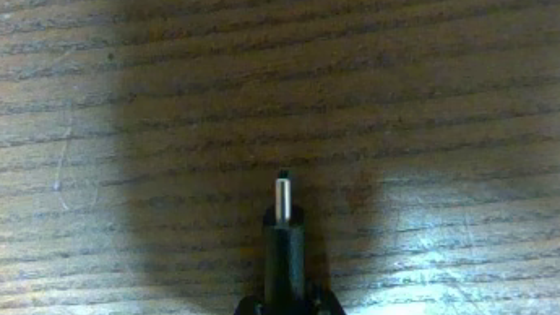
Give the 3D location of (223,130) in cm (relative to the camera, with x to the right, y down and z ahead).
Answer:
(-0.9, -0.4, 8.5)

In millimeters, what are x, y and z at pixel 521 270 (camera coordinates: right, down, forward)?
(41, 19, 90)

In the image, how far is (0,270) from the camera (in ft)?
0.318

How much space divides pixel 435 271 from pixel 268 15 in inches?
2.03

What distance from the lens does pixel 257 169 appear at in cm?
8.7

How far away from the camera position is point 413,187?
3.38 inches

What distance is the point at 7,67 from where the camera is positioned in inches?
3.29

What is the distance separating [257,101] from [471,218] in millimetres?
40

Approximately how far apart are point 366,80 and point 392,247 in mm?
29

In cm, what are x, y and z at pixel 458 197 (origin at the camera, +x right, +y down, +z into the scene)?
(2.9, 0.6, 8.6)

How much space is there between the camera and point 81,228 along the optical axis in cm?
9.3

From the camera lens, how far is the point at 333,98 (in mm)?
82

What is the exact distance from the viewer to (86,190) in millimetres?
90

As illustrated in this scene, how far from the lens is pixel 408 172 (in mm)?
85

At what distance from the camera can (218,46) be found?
0.080 m
